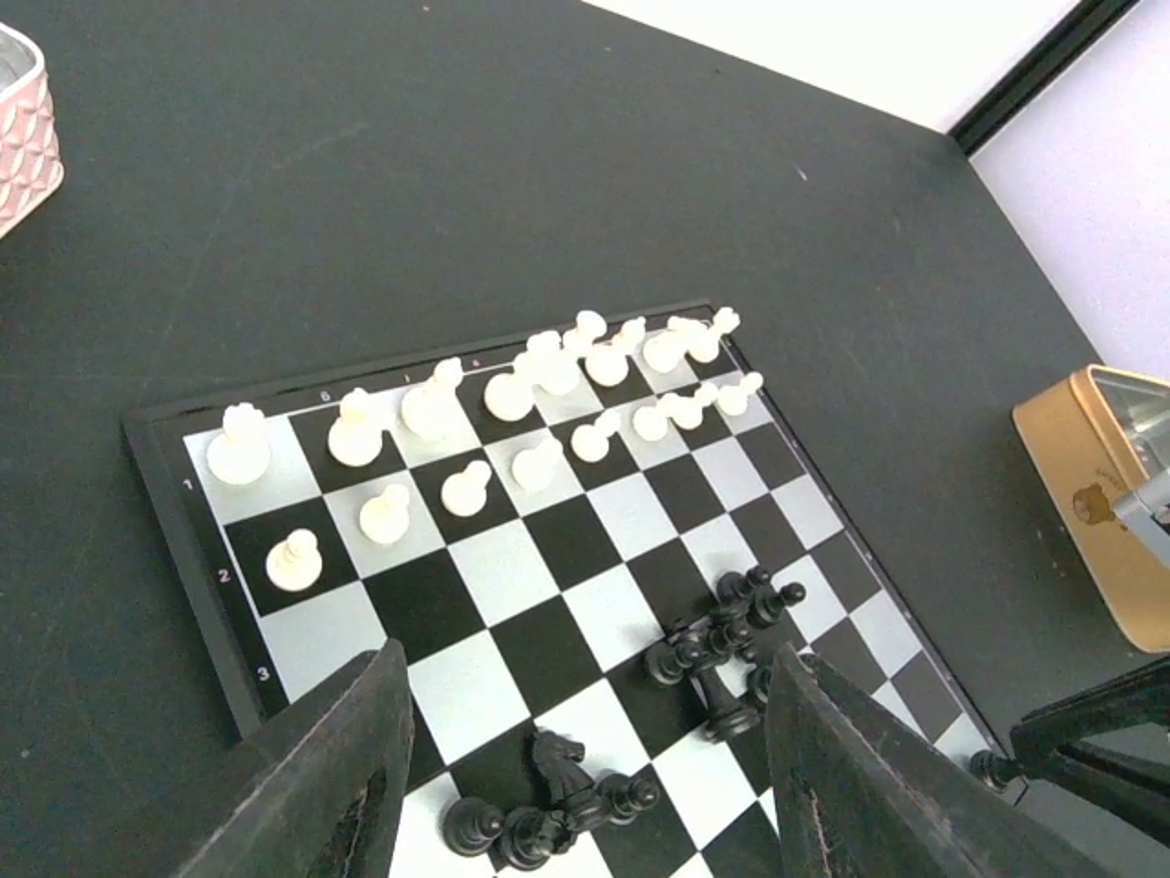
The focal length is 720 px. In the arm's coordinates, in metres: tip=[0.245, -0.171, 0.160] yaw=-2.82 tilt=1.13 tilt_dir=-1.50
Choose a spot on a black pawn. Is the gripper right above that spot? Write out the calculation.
Black pawn: at (472, 824)
Spot straight below the gripper: (350, 825)
Offset right in the picture ≈ 0.027 m
Offset up in the picture ≈ -0.001 m
Picture right, in the arm's axes = (cos(yaw), sin(yaw)) = (cos(-2.82), sin(-2.82)) = (-0.949, -0.316)
Picture up, in the arm's axes = (-sin(yaw), cos(yaw)) = (0.316, -0.949)
Move = offset right · picture right + offset up · picture up = 0.027 · (-0.949, -0.316) + (-0.001) · (0.316, -0.949) = (-0.026, -0.008) m
New position = tip + move = (0.245, -0.171) + (-0.026, -0.008) = (0.219, -0.179) m
Length of the move = √((-0.026)² + (-0.008)²) = 0.027 m
Lined up (within 0.02 m)? 0.027 ≥ 0.02, so no
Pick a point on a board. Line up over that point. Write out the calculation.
Board: at (525, 608)
Spot straight below the gripper: (350, 825)
Offset right in the picture ≈ 0.043 m
Offset up in the picture ≈ 0.069 m
Picture right, in the arm's axes = (cos(yaw), sin(yaw)) = (cos(-2.82), sin(-2.82)) = (-0.949, -0.316)
Picture up, in the arm's axes = (-sin(yaw), cos(yaw)) = (0.316, -0.949)
Move = offset right · picture right + offset up · picture up = 0.043 · (-0.949, -0.316) + 0.069 · (0.316, -0.949) = (-0.019, -0.079) m
New position = tip + move = (0.245, -0.171) + (-0.019, -0.079) = (0.226, -0.250) m
Length of the move = √((-0.019)² + (-0.079)²) = 0.081 m
Lined up already (within 0.02 m)? 0.081 ≥ 0.02, so no
